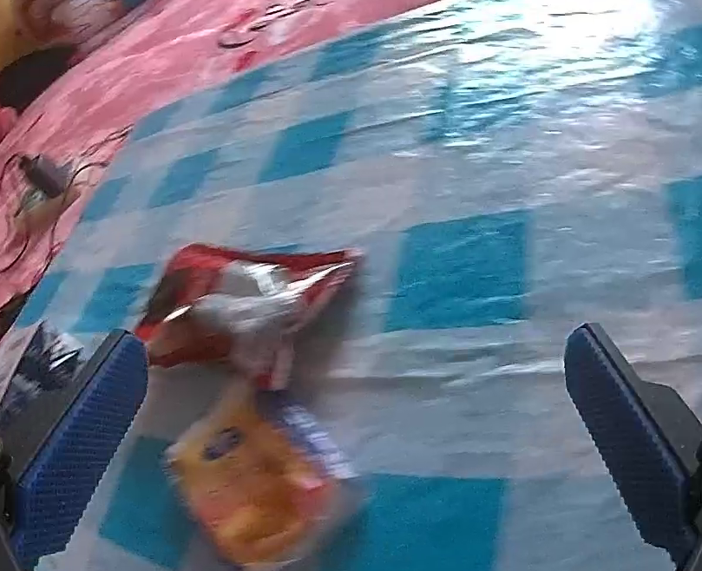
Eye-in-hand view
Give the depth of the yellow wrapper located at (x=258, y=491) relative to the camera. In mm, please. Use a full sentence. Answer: The z-distance from the camera to the yellow wrapper located at (x=258, y=491) is 175 mm.
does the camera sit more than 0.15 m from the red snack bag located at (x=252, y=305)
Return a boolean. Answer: true
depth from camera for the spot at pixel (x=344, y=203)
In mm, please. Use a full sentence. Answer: Seen from the camera, the spot at pixel (x=344, y=203) lies at a depth of 270 mm.
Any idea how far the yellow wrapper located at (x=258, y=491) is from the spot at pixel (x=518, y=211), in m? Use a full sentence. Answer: The yellow wrapper located at (x=258, y=491) and the spot at pixel (x=518, y=211) sit about 0.148 m from each other.
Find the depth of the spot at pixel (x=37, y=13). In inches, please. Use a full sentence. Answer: From the viewpoint of this photo, the spot at pixel (x=37, y=13) is 66.0 in away.
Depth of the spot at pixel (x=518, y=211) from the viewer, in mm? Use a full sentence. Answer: Measured from the camera, the spot at pixel (x=518, y=211) is 212 mm away.
